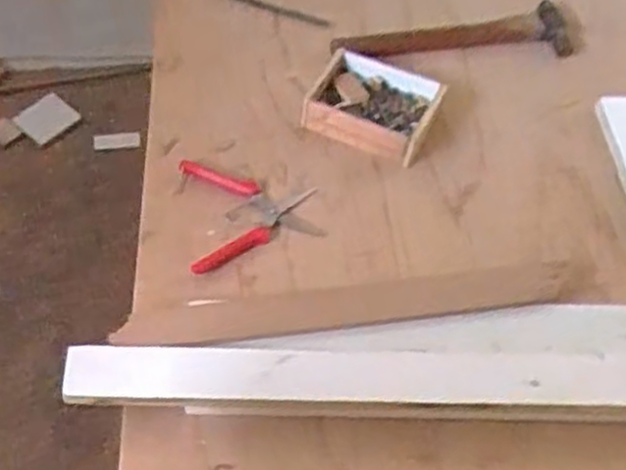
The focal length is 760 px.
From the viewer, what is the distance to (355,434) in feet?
2.327

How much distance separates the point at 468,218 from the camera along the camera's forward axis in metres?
0.844

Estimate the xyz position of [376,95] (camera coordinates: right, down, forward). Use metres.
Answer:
(0.071, -0.165, 0.923)

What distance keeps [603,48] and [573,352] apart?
0.462m

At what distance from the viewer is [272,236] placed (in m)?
0.836

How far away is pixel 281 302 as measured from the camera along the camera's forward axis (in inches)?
30.86

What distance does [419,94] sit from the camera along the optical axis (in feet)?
3.054

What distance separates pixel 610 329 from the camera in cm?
78.5

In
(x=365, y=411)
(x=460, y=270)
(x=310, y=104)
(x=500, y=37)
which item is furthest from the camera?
(x=500, y=37)

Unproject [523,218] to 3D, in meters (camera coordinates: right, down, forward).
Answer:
(0.217, -0.017, 0.844)

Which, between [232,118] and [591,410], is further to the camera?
[232,118]

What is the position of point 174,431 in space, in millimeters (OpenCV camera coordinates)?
(-130, 185, 695)

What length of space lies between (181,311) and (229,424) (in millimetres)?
131

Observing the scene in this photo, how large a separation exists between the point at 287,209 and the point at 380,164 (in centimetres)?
12.2

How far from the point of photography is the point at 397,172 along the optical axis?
0.886 metres

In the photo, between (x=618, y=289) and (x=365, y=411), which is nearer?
(x=365, y=411)

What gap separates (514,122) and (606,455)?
0.397 m

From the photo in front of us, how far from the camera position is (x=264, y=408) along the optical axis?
27.69 inches

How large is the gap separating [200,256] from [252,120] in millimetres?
212

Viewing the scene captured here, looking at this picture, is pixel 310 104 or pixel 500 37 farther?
pixel 500 37

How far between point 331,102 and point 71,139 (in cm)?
107.6

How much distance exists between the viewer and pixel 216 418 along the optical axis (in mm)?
702

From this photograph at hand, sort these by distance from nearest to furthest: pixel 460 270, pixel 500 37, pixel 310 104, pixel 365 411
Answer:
pixel 365 411
pixel 460 270
pixel 310 104
pixel 500 37
